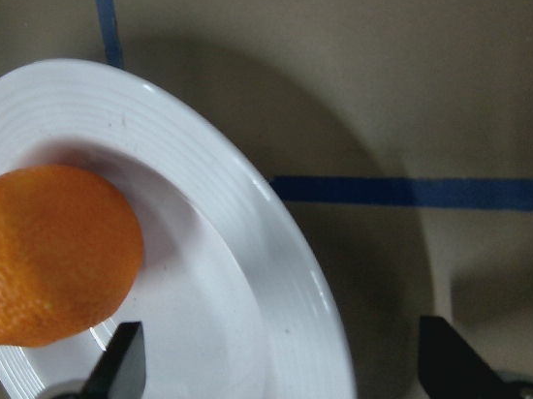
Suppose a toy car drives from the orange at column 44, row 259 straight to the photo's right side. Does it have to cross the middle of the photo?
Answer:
yes
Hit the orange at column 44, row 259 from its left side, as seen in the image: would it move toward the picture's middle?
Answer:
yes
